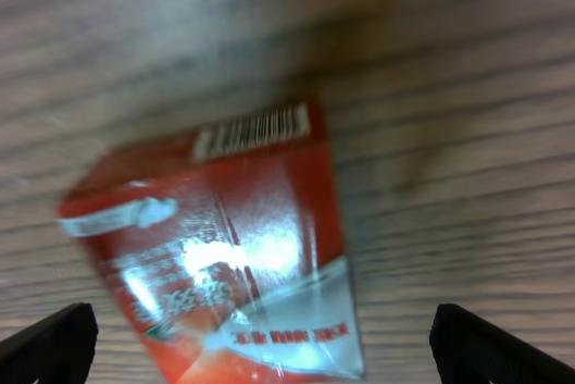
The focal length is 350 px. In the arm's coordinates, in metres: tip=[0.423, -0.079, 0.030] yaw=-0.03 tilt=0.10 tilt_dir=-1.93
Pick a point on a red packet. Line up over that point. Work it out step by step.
Red packet: at (200, 217)
Going straight down, the gripper lands at: (259, 303)
Gap right in the picture ≈ -0.015 m
Gap up in the picture ≈ 0.029 m
Picture right, in the arm's axes = (cos(yaw), sin(yaw)) = (cos(-0.03), sin(-0.03)) = (1.000, -0.030)
Picture up, in the arm's axes = (-sin(yaw), cos(yaw)) = (0.030, 1.000)
Move = gap right × picture right + gap up × picture up = -0.015 × (1.000, -0.030) + 0.029 × (0.030, 1.000) = (-0.014, 0.029) m
New position = tip + move = (0.423, -0.079) + (-0.014, 0.029) = (0.409, -0.050) m
Distance to move = √((-0.014)² + 0.029²) = 0.032 m
Lined up before the move (within 0.02 m)? 0.032 ≥ 0.02, so no
